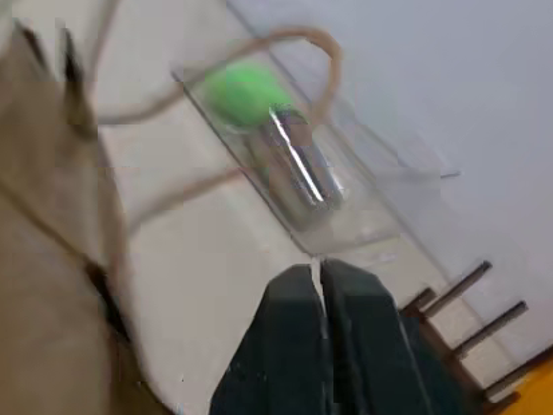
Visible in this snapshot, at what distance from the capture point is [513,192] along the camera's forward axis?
519 millimetres

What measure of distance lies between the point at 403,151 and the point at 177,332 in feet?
1.18

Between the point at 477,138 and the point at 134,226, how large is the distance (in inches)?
13.95

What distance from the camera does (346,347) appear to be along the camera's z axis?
0.07m

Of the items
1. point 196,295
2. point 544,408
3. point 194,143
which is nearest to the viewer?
point 544,408

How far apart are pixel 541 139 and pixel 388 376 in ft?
1.66

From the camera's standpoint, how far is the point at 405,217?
589mm

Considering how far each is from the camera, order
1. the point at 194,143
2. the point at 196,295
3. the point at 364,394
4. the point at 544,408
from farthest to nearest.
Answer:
the point at 194,143 > the point at 196,295 > the point at 544,408 > the point at 364,394

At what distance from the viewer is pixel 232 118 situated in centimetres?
50.9

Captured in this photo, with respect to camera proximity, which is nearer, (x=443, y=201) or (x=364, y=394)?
(x=364, y=394)

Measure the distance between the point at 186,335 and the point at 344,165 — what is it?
13.57 inches

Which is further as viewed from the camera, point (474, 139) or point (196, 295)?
point (474, 139)

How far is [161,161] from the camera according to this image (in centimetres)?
44.5

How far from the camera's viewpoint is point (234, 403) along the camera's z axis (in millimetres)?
65

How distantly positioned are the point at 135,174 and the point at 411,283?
29.1 centimetres

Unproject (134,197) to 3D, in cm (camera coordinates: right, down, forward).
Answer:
(-10.6, -0.7, 39.4)

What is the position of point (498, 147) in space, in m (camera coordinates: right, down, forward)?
(0.218, -0.058, 0.528)

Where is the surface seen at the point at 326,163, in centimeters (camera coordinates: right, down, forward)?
(4.5, -3.9, 48.6)

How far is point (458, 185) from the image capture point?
0.55 meters

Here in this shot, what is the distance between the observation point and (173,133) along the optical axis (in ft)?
1.59

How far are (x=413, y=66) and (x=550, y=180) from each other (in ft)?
0.61

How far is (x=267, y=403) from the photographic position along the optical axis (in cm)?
6.3

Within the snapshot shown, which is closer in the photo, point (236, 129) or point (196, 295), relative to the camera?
point (196, 295)
